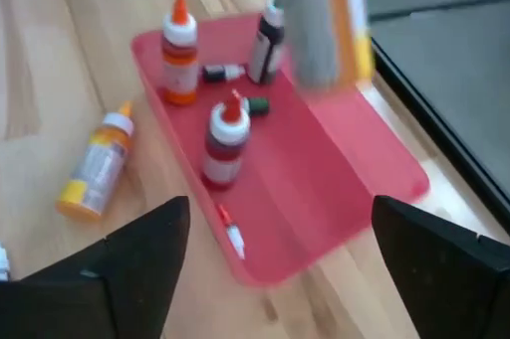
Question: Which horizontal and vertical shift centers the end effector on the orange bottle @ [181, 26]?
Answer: left by 7.5 cm, up by 6.5 cm

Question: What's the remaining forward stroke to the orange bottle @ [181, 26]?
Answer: about 19.7 cm

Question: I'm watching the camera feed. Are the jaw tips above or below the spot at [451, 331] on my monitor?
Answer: above

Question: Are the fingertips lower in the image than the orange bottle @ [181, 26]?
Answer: yes

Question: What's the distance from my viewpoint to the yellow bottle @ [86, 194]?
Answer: about 25.1 cm

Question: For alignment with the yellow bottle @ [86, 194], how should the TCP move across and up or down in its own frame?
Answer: left by 14.5 cm, down by 5.8 cm

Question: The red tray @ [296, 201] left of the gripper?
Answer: no

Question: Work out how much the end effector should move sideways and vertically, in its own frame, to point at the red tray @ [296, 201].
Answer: right by 2.6 cm, down by 9.6 cm

